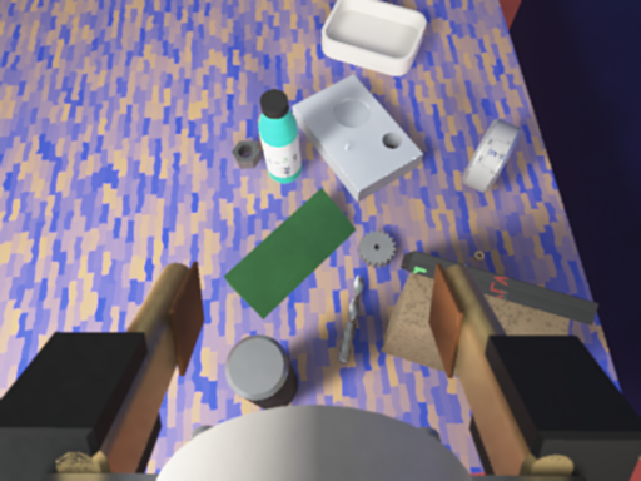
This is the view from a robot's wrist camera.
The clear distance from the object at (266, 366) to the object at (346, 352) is 4.7 centimeters.
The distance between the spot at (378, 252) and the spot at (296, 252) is 9.7 centimeters.
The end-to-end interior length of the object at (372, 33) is 12.6 centimeters.
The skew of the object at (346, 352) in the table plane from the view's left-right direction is 77 degrees.
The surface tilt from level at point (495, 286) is 22 degrees.
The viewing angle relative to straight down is 23 degrees.
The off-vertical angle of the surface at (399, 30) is 89 degrees.
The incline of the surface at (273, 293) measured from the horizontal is 29 degrees.
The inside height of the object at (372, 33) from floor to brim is 2.3 centimeters.
